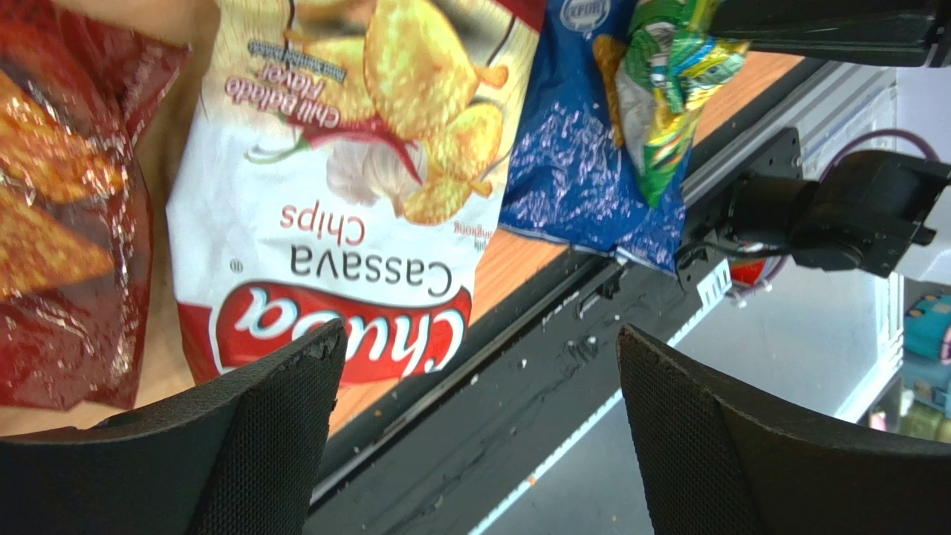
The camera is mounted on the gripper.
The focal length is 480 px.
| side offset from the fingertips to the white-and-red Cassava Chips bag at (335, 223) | Left by 6.9 centimeters. |
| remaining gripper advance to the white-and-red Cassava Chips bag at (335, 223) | 8.1 centimeters. |
